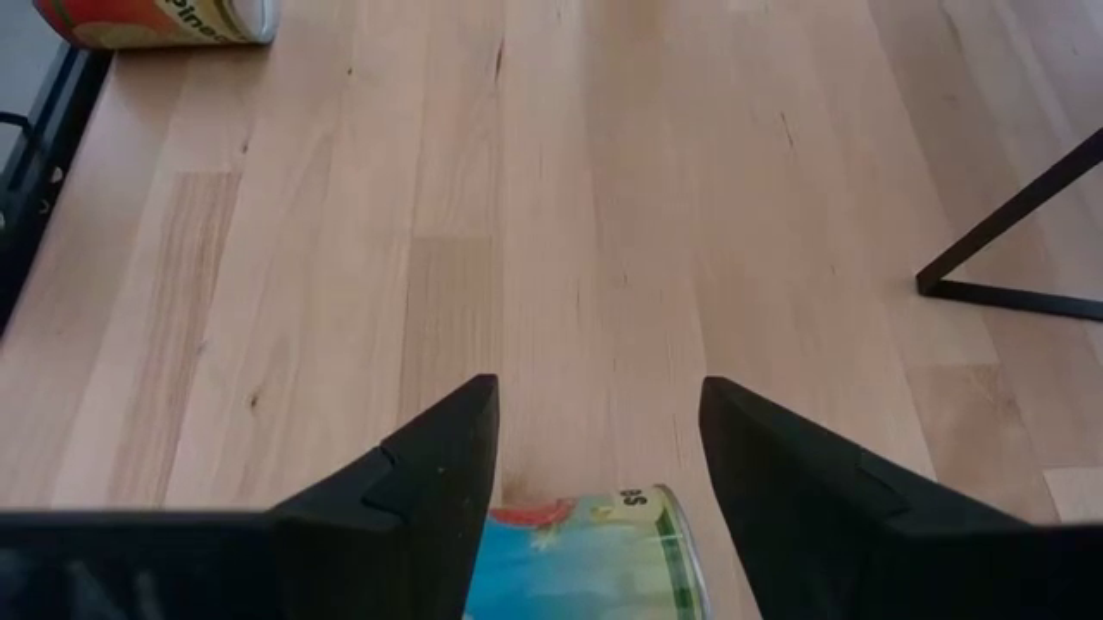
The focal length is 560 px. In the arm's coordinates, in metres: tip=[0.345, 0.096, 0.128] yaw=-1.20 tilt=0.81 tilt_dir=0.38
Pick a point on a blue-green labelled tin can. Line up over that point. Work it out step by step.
Blue-green labelled tin can: pixel (593, 555)
Where the gripper would land: (577, 499)
Gap right in the image ≈ 0.003 m
Gap up in the image ≈ -0.024 m
Image right, in the arm's axes = (cos(yaw), sin(yaw)) = (cos(-1.20), sin(-1.20)) = (0.362, -0.932)
Image up, in the arm's axes = (-sin(yaw), cos(yaw)) = (0.932, 0.362)
Move = gap right × image right + gap up × image up = 0.003 × (0.362, -0.932) + (-0.024) × (0.932, 0.362) = (-0.021, -0.011) m
New position = tip + move = (0.345, 0.096) + (-0.021, -0.011) = (0.324, 0.085) m
Length of the move = √((-0.021)² + (-0.011)²) = 0.024 m
Lined up before moving (within 0.02 m)? 0.024 ≥ 0.02, so no
